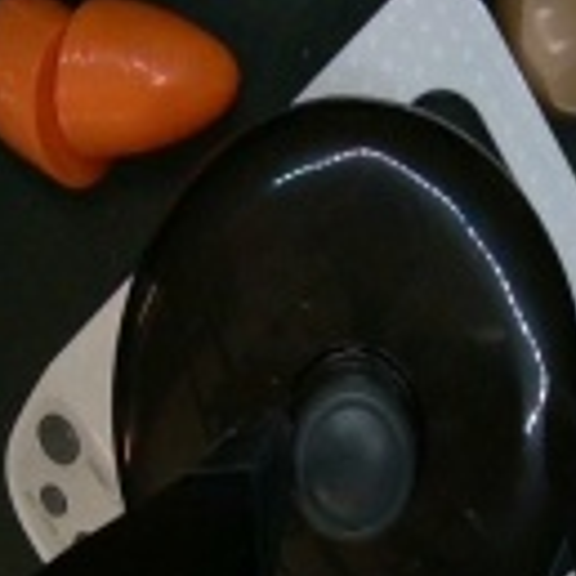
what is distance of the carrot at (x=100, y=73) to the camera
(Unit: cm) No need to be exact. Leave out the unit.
22
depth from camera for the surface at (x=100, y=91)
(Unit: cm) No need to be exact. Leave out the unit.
22
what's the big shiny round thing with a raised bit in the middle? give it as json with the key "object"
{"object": "lid"}
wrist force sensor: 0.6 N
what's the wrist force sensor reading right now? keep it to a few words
0.6 N
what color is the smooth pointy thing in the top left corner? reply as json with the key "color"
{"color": "orange"}
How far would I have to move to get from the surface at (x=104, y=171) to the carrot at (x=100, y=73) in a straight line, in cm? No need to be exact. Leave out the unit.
3
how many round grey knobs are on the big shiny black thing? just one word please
one
